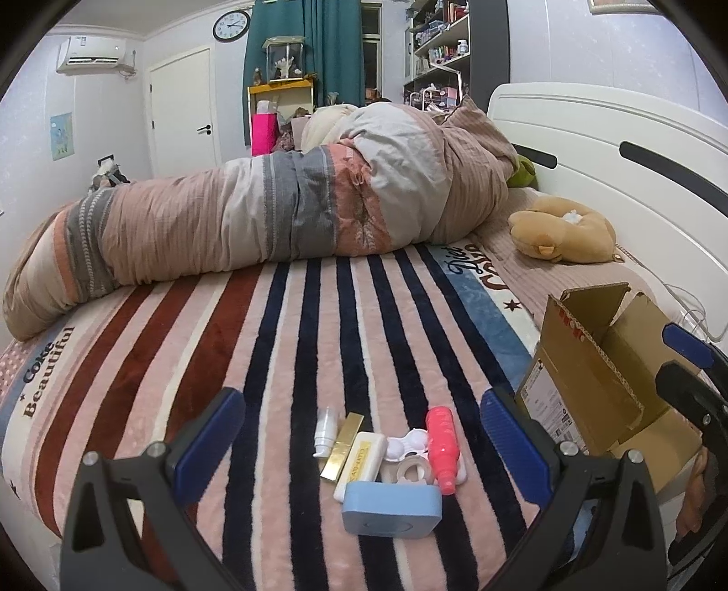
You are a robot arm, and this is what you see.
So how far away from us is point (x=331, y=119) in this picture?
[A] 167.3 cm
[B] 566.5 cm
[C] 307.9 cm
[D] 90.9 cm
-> A
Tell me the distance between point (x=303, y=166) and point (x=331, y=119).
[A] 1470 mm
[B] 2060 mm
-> A
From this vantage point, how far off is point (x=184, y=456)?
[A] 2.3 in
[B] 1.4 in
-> A
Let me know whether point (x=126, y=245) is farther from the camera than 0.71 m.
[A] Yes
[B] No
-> B
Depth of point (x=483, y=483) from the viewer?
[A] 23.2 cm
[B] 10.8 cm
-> A
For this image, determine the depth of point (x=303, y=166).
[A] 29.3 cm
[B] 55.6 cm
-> B
